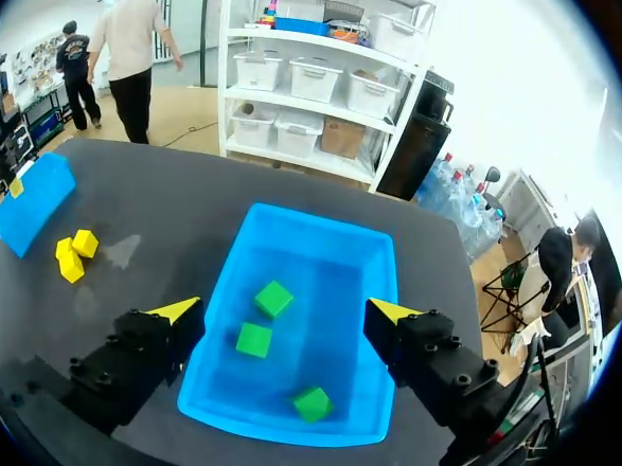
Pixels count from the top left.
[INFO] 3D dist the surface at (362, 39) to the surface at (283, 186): 1172 millimetres.
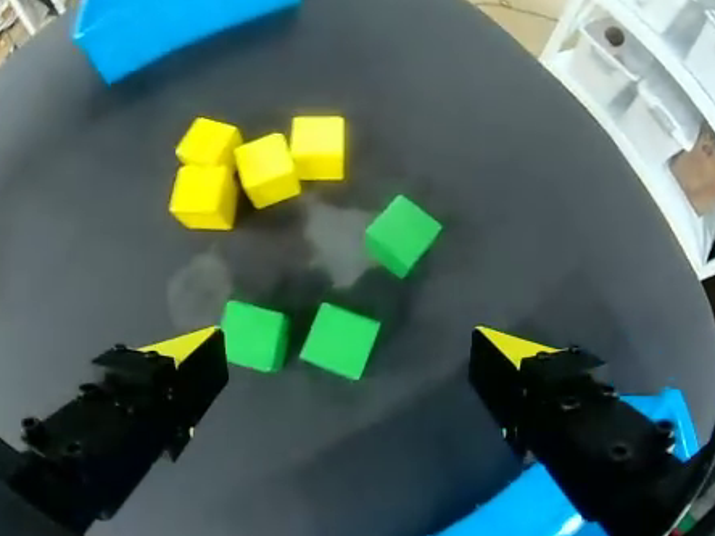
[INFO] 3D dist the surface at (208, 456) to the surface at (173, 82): 287 millimetres.
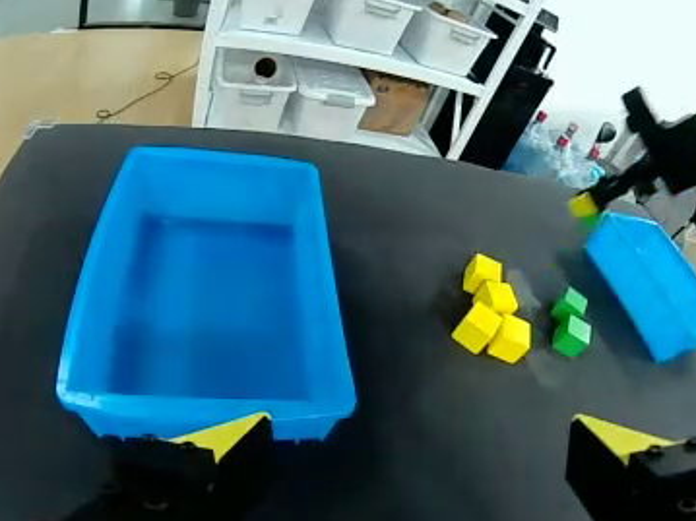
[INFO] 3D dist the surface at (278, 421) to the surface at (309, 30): 1463 millimetres.
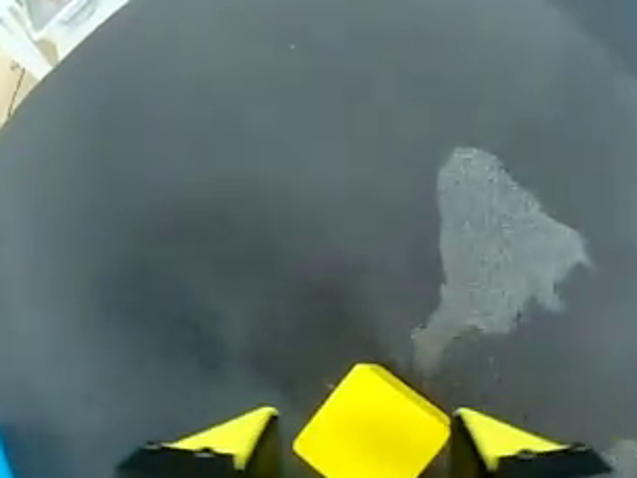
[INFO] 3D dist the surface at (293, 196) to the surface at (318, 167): 14 millimetres.
